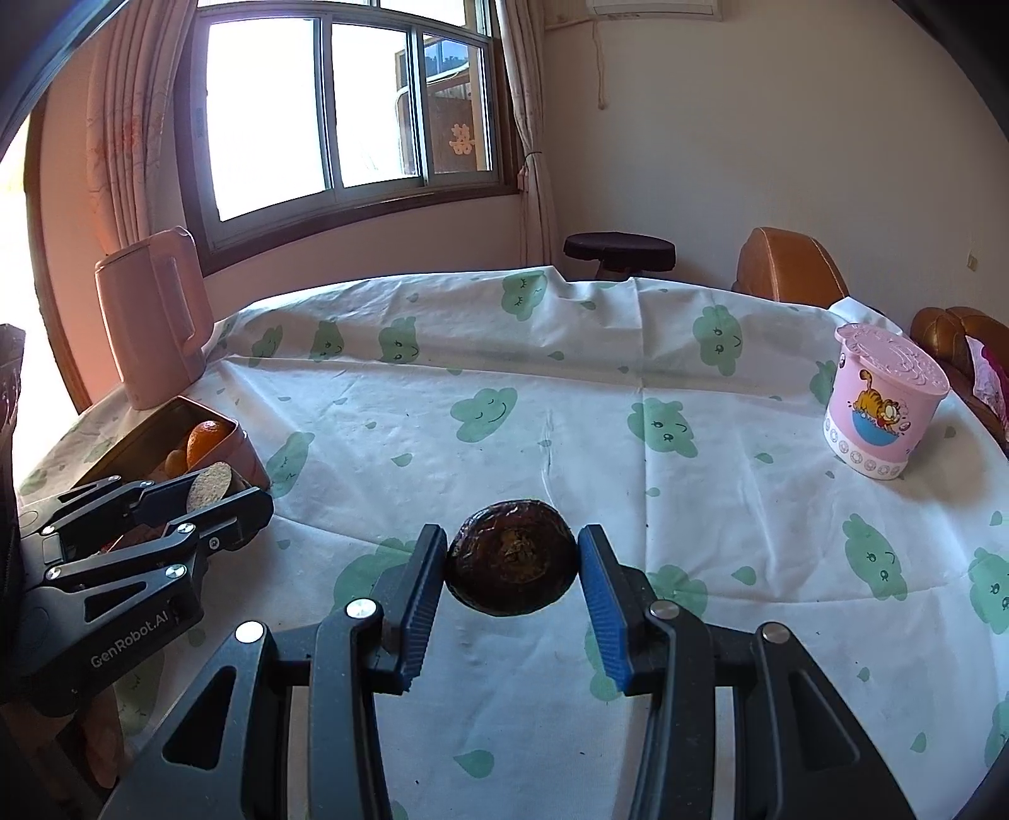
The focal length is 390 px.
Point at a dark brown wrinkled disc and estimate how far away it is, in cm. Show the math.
Location: (513, 556)
Opposite edges: (449, 589), (569, 530)
Size in the image = sqrt((569 - 449)^2 + (589 - 530)^2) = 134 px
Real size ≈ 4.1 cm
Depth = focal length * real size / size in the image = 390 * 4.1 / 134 = 11.9 cm
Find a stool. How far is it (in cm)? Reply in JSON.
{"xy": [625, 254], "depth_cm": 168.7}
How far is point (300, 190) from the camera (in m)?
1.08
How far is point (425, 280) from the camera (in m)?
0.37
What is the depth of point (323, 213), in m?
1.16
